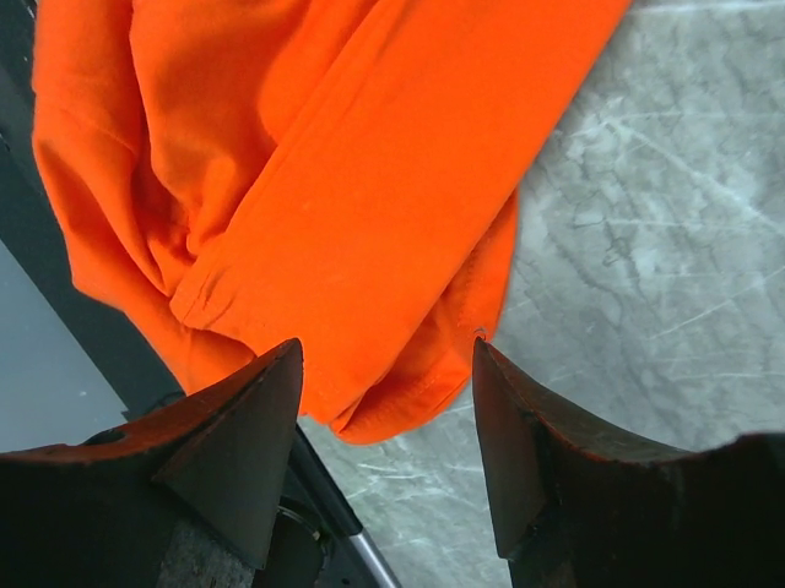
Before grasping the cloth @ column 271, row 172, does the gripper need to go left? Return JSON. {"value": true}
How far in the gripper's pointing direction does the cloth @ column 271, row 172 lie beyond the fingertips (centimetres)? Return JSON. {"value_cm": 6.5}
